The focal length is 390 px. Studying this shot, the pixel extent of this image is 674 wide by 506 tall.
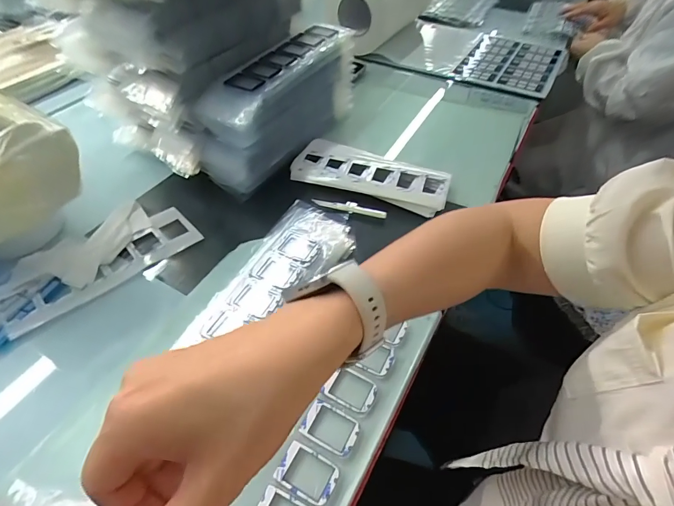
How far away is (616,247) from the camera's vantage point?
253 mm

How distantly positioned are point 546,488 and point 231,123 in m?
0.49

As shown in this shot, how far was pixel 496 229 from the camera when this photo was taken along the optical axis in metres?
0.30

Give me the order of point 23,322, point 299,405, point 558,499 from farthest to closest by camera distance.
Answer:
point 23,322
point 558,499
point 299,405

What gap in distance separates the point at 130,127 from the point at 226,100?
188 mm

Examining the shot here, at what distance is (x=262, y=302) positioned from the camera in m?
0.41

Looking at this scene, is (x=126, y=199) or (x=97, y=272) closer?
(x=97, y=272)

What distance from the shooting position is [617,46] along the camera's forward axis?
0.99 m

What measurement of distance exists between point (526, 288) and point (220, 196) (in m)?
0.45

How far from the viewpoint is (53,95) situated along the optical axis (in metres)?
0.75

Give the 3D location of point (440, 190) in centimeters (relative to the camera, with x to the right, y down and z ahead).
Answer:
(15.3, -9.2, 57.7)

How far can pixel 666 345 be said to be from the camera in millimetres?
232

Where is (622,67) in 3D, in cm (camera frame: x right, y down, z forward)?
(69.9, -45.3, 95.6)

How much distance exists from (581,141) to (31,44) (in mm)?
1362

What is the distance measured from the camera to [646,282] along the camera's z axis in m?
0.26

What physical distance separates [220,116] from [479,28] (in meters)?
1.10

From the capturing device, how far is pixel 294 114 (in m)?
0.62

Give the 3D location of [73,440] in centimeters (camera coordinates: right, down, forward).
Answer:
(-24.3, 17.3, 36.0)

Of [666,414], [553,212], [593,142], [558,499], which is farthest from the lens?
[593,142]

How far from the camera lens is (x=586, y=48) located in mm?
1053

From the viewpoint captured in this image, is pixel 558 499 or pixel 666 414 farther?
pixel 558 499

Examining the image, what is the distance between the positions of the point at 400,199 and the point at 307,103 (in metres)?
0.23

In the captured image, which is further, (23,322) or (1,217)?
(23,322)
